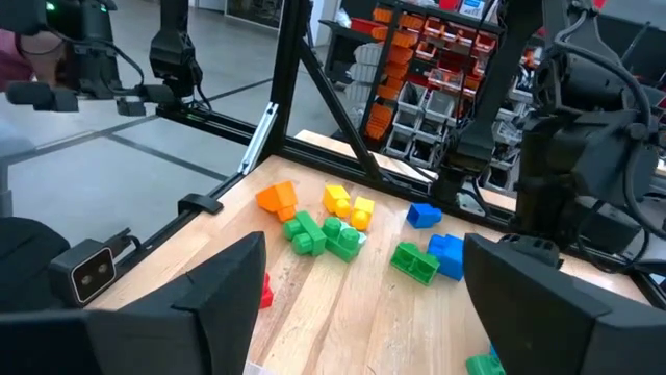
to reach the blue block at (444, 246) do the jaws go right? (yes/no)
Yes.

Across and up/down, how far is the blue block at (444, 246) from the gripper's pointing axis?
Move 6 inches to the right and 8 inches down.

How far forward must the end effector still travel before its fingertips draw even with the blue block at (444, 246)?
14 inches along the approach axis.

